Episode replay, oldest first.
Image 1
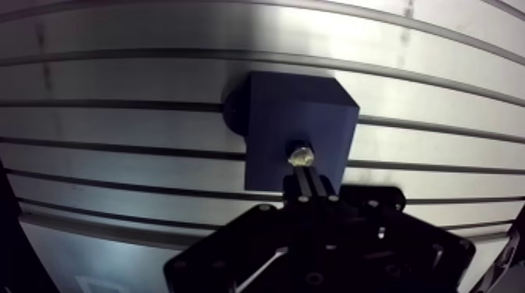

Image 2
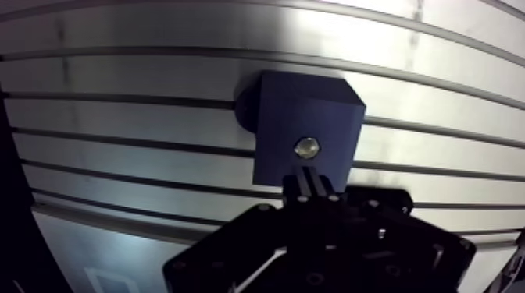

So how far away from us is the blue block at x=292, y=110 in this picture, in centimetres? 20.2 centimeters
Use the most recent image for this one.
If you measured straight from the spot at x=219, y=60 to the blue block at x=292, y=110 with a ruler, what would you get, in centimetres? 9.5 centimeters
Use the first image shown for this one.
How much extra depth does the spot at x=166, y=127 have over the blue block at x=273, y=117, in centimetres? 8.2 centimeters
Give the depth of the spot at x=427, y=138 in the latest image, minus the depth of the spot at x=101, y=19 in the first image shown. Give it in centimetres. 5.2 centimeters
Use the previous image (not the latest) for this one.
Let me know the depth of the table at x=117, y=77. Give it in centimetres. 25.2 centimeters
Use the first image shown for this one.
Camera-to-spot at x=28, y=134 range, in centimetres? 28.3 centimeters
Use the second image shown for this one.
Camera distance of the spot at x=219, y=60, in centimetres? 25.7 centimeters
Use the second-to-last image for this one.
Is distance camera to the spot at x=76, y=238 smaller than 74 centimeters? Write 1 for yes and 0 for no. 1
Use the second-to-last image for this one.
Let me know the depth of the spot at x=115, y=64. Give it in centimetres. 24.6 centimeters
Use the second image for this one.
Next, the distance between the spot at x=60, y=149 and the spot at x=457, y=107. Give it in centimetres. 45.8 centimeters
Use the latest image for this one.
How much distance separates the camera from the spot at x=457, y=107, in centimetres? 25.7 centimeters
